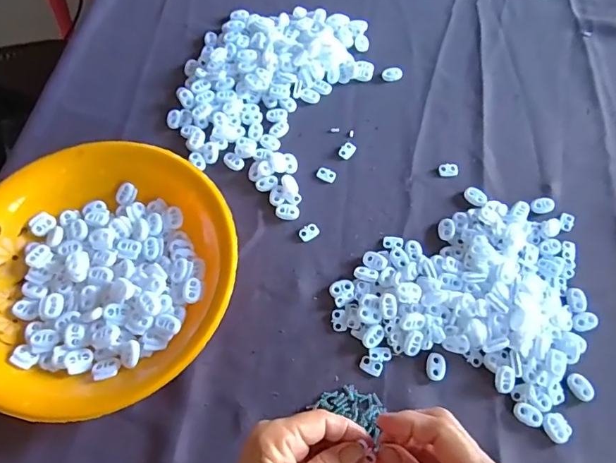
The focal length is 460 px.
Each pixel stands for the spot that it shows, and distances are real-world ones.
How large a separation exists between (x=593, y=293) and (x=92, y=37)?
0.604 metres

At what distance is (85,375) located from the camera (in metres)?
0.374

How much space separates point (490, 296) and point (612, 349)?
114 mm

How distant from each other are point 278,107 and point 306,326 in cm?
24.4

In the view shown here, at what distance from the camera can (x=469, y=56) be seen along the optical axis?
21.20 inches

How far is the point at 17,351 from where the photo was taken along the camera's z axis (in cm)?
37.5

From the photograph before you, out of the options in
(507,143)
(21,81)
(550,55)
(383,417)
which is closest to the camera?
(383,417)

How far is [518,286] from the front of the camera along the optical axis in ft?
1.326

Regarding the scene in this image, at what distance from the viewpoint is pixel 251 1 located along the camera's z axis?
578 millimetres

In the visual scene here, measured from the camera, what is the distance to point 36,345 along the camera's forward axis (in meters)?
0.377

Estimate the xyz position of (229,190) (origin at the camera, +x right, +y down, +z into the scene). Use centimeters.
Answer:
(-7.9, -4.1, 45.8)

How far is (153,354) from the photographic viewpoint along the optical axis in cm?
37.5

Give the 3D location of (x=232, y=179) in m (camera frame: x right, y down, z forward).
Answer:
(-0.077, -0.053, 0.466)

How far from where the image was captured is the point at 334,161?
477 millimetres

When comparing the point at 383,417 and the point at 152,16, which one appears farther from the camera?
the point at 152,16

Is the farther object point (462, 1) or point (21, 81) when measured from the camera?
point (21, 81)

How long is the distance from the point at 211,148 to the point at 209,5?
22.4cm

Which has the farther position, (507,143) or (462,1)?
(462,1)

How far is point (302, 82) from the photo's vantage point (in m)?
0.509

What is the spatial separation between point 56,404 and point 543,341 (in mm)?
393

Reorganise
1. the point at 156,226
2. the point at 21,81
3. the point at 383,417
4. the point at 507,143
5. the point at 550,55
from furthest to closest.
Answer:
the point at 21,81
the point at 550,55
the point at 507,143
the point at 156,226
the point at 383,417

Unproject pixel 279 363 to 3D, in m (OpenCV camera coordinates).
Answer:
(-0.024, 0.113, 0.392)

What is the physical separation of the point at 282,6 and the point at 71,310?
1.395 feet
